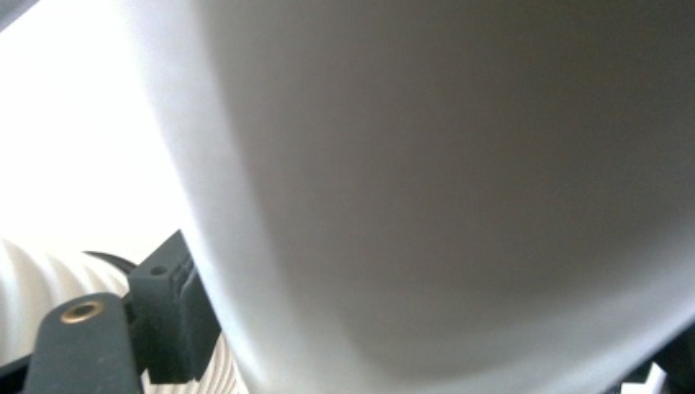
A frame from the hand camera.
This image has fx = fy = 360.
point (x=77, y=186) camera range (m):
0.307
